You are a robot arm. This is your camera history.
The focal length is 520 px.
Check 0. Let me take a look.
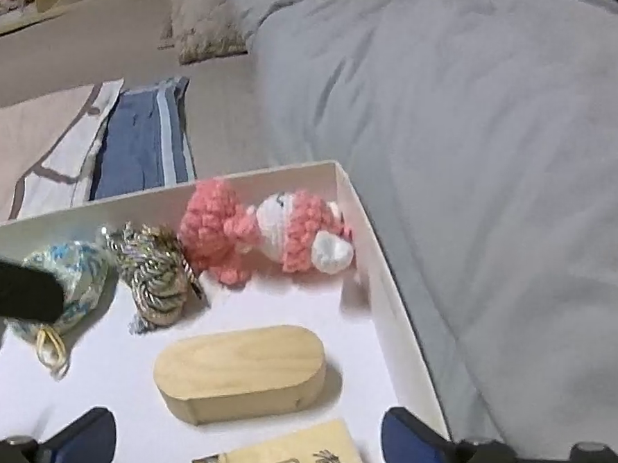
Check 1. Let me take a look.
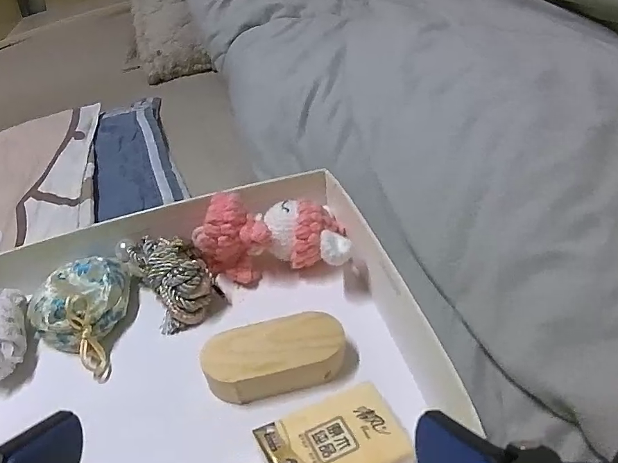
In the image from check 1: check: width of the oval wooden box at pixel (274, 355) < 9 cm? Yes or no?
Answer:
Yes.
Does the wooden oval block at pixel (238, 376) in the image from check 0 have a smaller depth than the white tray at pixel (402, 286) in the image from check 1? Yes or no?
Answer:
Yes.
